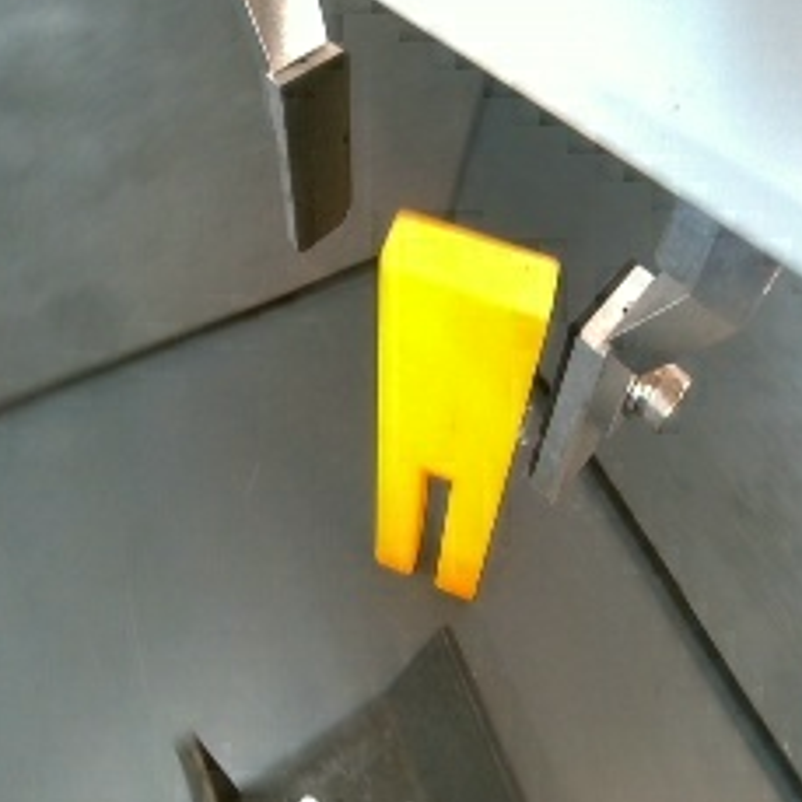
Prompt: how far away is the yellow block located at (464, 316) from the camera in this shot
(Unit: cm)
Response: about 16.7 cm

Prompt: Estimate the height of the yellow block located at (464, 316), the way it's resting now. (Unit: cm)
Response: about 15.0 cm

